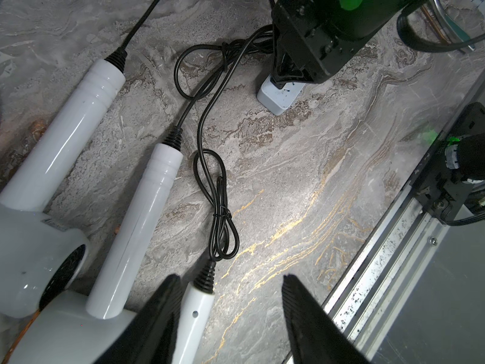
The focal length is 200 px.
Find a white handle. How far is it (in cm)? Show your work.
Pixel: (113, 284)
Endpoints: (120, 226), (150, 239)
Size in pixels = sqrt((150 - 120)**2 + (239 - 226)**2) = 33 px
Physical size ~ 3.2 cm
Distance from the camera = focal length * physical size / size in pixels = 200 * 3.2 / 33 = 19.4 cm
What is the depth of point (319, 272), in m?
0.267
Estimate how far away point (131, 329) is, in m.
0.065
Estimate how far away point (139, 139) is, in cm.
25.0
